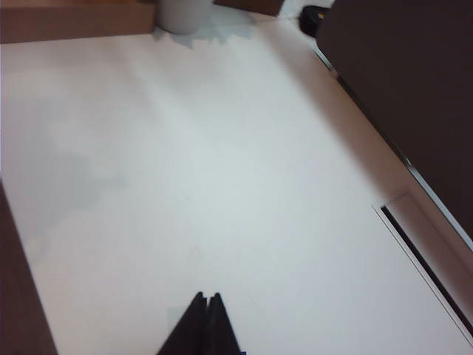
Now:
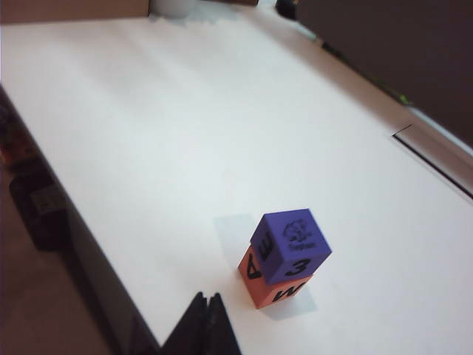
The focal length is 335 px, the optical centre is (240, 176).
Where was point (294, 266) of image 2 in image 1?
out of view
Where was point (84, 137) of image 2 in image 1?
[55, 198]
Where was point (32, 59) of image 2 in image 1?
[18, 90]
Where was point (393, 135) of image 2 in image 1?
[382, 207]
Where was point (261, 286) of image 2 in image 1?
out of view
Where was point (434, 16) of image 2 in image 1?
[455, 91]
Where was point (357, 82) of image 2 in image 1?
[362, 130]
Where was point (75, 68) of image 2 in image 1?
[61, 104]
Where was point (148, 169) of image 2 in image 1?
[112, 242]
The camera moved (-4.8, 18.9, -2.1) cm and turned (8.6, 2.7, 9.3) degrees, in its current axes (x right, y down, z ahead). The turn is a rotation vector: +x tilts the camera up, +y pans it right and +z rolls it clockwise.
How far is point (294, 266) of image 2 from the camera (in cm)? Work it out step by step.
Same point in image 1: out of view, so can't triangulate
Depth ≈ 30.0 cm
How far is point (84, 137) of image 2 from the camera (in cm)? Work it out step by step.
Same point in image 1: (55, 198)
Lens distortion: small
Without the rotation = (55, 198) rotated by (-8.6, -2.7, -9.3) degrees = (39, 284)
Disparity in y = 284 - 137 = 147 px
Pixels from centre = 284 - 176 = 108 px
Depth = (focal length × move down - pixels from centre × move ahead) / disparity = (335 × 18.9 - 108 × (-2.1)) / 147 = (6331.5 - (-226.8)) / 147 = 6558.3 / 147 = 44.6 cm
